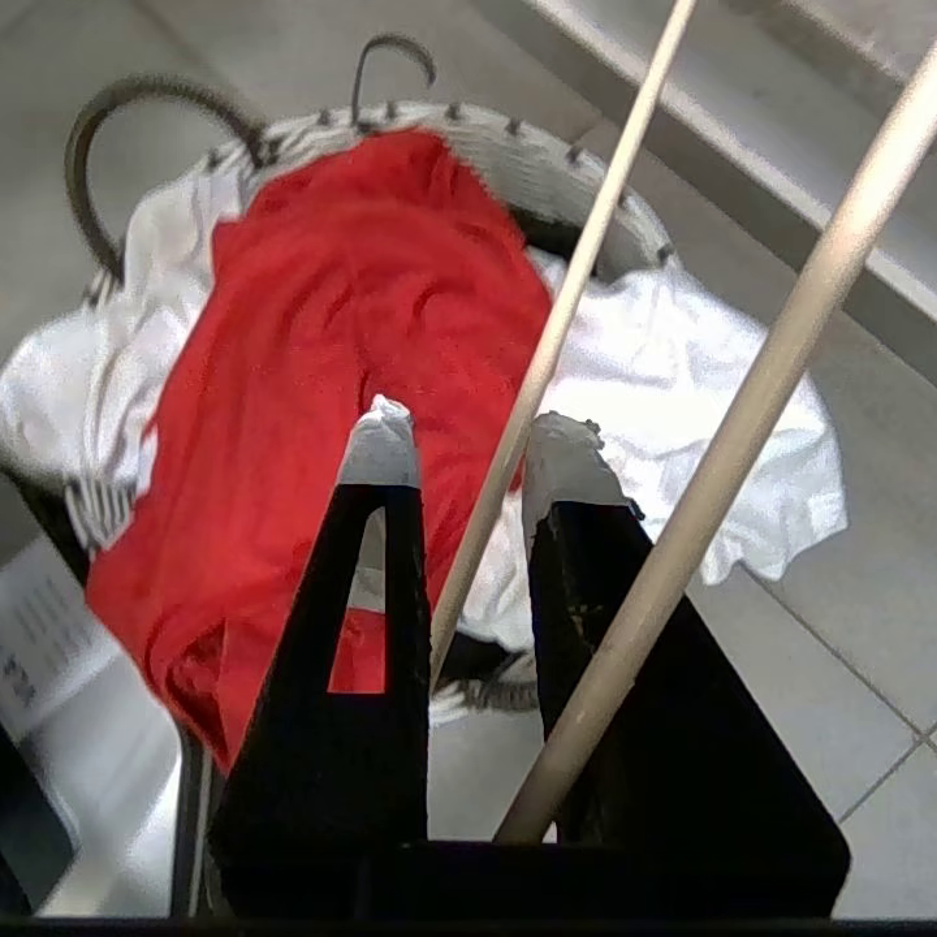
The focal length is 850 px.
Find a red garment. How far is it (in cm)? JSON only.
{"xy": [380, 297], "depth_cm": 44.7}
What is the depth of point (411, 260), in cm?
44.4
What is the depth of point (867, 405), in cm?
79.2
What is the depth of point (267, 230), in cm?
44.9
